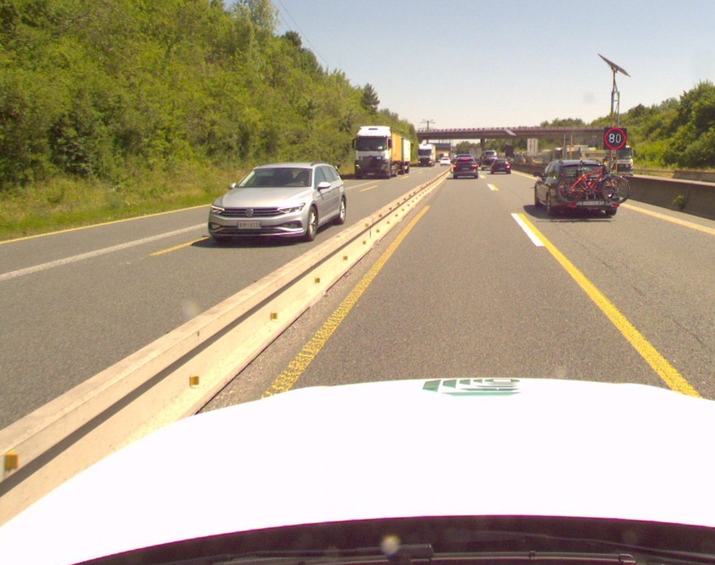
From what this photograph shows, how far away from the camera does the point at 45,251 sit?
11504 mm

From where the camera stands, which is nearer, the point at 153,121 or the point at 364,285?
the point at 364,285

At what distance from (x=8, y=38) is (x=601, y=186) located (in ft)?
62.6

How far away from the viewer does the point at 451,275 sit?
766cm

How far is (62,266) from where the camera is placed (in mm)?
9818

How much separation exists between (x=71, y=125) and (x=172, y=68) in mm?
13925

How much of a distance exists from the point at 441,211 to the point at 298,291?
11.1 m

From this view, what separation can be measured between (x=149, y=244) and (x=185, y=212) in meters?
6.96

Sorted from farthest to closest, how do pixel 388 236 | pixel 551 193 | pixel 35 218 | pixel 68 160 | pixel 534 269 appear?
pixel 68 160 → pixel 35 218 → pixel 551 193 → pixel 388 236 → pixel 534 269

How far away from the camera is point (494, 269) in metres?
7.94

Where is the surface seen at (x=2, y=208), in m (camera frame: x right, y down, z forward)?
(-8.92, -2.06, 17.25)

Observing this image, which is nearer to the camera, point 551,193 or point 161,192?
point 551,193

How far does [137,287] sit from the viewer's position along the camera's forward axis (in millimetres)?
7999

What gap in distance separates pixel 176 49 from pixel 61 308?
2768 cm

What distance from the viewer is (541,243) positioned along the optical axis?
10109 millimetres

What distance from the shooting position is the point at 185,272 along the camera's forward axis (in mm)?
8729

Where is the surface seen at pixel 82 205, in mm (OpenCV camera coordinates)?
(-7107, -2165, 17370)

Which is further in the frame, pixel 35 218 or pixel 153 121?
pixel 153 121

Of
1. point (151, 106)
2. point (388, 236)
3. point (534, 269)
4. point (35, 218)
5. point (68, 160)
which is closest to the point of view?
point (534, 269)

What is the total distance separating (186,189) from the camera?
25294 mm

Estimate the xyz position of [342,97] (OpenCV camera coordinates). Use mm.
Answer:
(-1610, -22477, 72573)

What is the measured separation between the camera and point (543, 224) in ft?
42.1

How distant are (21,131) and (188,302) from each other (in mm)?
15226
